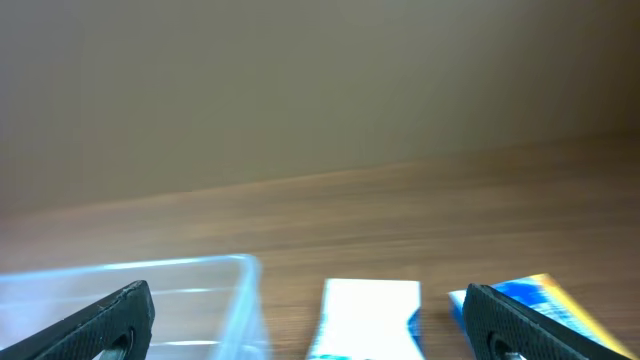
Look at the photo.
Q1. How far away from the viewer does point (598, 184) sit in inches? Just the number.
A1. 17.7

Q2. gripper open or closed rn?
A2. Open, fingers wide apart

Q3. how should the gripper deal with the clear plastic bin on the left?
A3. Grip it gently by the rim so the thin plastic doesn't flex or crack.

Q4. Which of these two is further from the camera: point (451, 209), the white box at pixel (369, 319)?
A4. point (451, 209)

Q5. Is point (148, 204) nearer the camera than point (571, 146), or is it the reverse?
A5. point (571, 146)

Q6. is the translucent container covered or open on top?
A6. It looks open on top, with no lid visible.

Q7. Order point (146, 39) and point (259, 254) by distance to the camera: which is closest?
A7. point (259, 254)

